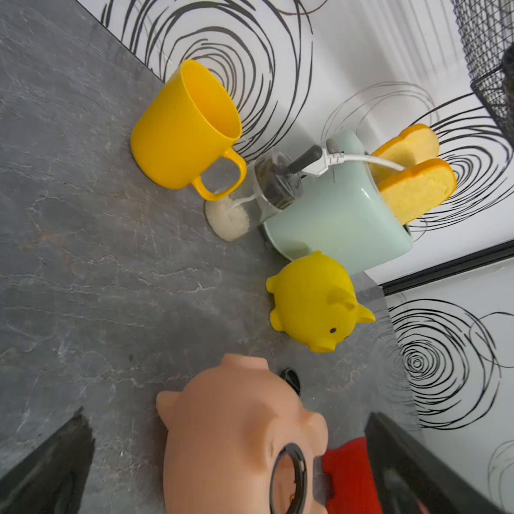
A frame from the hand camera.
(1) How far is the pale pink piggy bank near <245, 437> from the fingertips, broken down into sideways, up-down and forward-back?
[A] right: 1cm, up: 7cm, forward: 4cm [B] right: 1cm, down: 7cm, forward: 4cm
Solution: [B]
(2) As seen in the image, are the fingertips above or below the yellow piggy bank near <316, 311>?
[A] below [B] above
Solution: [A]
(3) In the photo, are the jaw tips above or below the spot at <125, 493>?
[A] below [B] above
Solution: [B]
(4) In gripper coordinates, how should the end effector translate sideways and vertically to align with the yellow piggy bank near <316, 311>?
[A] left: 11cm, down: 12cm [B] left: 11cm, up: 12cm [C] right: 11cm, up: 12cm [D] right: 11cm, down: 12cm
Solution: [D]
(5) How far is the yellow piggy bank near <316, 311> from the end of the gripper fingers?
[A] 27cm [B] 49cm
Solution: [A]
